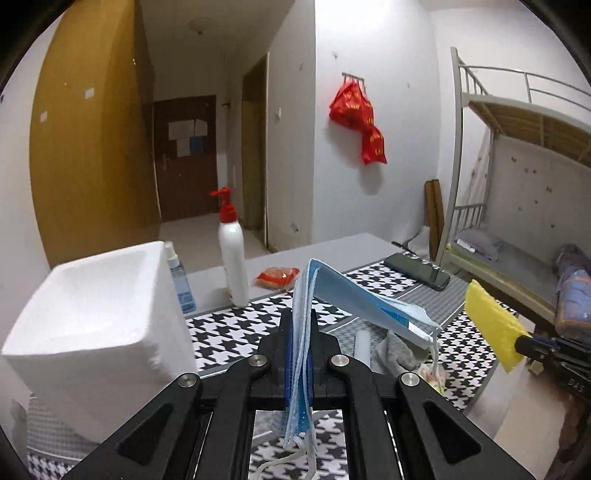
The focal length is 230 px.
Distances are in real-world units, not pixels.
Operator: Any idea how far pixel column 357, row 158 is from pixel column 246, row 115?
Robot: 66.2in.
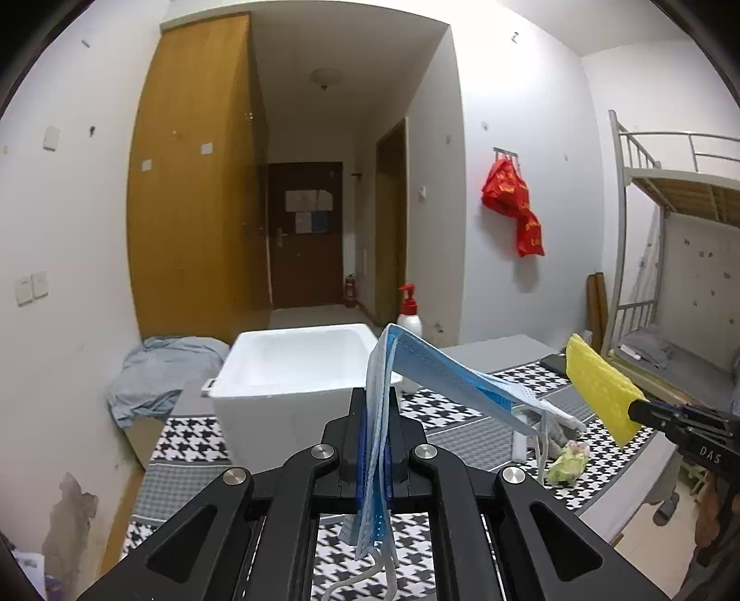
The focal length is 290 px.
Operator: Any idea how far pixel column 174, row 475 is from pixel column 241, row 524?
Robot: 14.9in.
